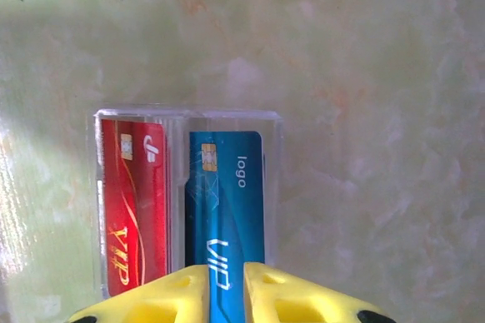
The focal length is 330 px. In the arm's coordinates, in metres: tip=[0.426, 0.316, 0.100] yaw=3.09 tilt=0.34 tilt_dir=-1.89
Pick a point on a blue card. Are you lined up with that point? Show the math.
Blue card: at (222, 201)
Going straight down, the gripper lands at: (218, 239)
Offset right in the image ≈ 0.002 m
Offset up in the image ≈ 0.014 m
Image right, in the arm's axes = (cos(yaw), sin(yaw)) = (cos(3.09), sin(3.09)) = (-0.999, 0.052)
Image up, in the arm's axes = (-sin(yaw), cos(yaw)) = (-0.052, -0.999)
Move = offset right × image right + offset up × image up = 0.002 × (-0.999, 0.052) + 0.014 × (-0.052, -0.999) = (-0.003, -0.014) m
Goal = tip + move = (0.426, 0.316) + (-0.003, -0.014) = (0.423, 0.302) m
Distance to move = √((-0.003)² + (-0.014)²) = 0.014 m
Lined up (within 0.02 m)? 0.014 < 0.02, so yes
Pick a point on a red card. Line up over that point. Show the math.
Red card: at (131, 201)
Going straight down, the gripper lands at: (218, 239)
Offset right in the image ≈ -0.037 m
Offset up in the image ≈ 0.010 m
Image right, in the arm's axes = (cos(yaw), sin(yaw)) = (cos(3.09), sin(3.09)) = (-0.999, 0.052)
Image up, in the arm's axes = (-sin(yaw), cos(yaw)) = (-0.052, -0.999)
Move = offset right × image right + offset up × image up = -0.037 × (-0.999, 0.052) + 0.010 × (-0.052, -0.999) = (0.036, -0.012) m
Goal = tip + move = (0.426, 0.316) + (0.036, -0.012) = (0.462, 0.304) m
Distance to move = √(0.036² + (-0.012)²) = 0.038 m
Already lined up (within 0.02 m)? 0.038 ≥ 0.02, so no
